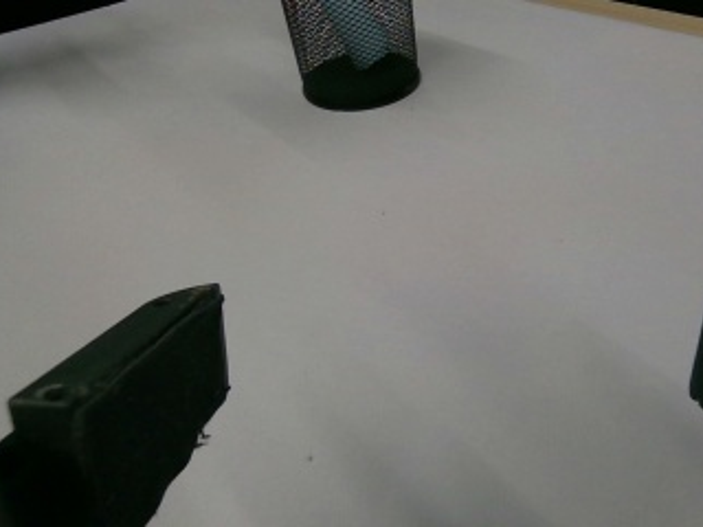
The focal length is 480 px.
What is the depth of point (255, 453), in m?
0.156
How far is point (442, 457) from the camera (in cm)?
14.9
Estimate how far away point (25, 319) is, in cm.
20.9
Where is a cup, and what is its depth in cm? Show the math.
Position in the image: (356, 49)
Edges: (297, 55), (416, 55)
Size in pixels = 416 - 297 = 119 px
Actual size: about 7.6 cm
Distance from the camera = focal length * actual size / size in pixels = 480 * 7.6 / 119 = 30.7 cm
